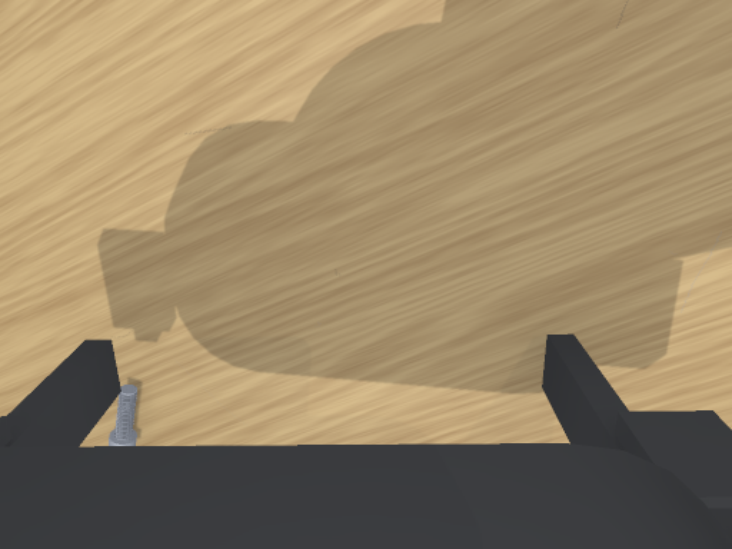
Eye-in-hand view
Please give distance of the bolt at (125,418) from point (246,30). (Unit: centimetres) A rough figure will do.
about 11 centimeters
is the camera less than 10 centimeters away from the bolt at (125,418)
Yes or no?
no
Hey, which is nearer the camera, point (246,30) or point (180,368)?
point (246,30)
Determine whether point (10,87) is positioned farther from the camera than point (162,425). Yes or no?
no
How far into the scene is point (198,12), counting from the camera, in centimetres? A rough figure will do.
about 13 centimeters
What distance is point (15,256) from the camera at, in centimetres? A rough figure will do.
about 16 centimeters
